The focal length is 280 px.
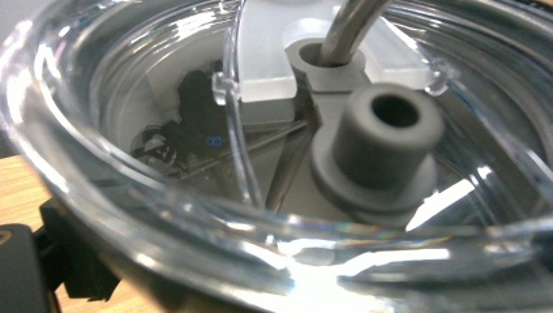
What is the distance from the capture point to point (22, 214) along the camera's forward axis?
30.3cm

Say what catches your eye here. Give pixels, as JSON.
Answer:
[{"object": "grey spout", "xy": [384, 137]}, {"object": "metal straw", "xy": [350, 25]}]

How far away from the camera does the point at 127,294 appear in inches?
9.89
